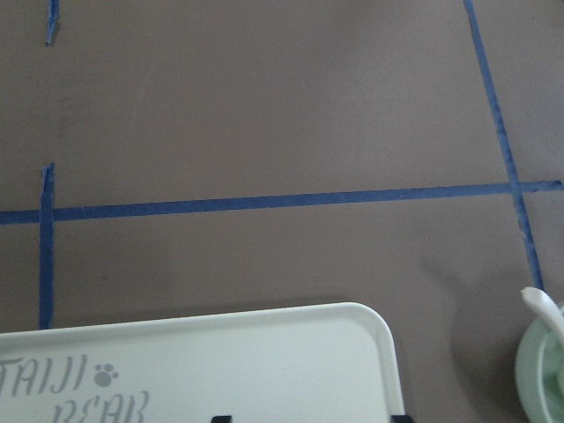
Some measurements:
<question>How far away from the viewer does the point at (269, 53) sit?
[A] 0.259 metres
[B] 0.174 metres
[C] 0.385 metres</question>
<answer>[C]</answer>
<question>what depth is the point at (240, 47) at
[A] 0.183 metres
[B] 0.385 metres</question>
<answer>[B]</answer>
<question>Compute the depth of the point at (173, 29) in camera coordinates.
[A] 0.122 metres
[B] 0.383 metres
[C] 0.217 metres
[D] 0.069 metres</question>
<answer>[B]</answer>
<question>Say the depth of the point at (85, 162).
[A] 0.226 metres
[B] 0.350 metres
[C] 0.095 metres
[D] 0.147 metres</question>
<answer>[B]</answer>
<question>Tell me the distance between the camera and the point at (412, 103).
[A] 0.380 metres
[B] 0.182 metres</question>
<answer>[A]</answer>
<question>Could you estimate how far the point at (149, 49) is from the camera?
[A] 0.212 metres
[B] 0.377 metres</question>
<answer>[B]</answer>
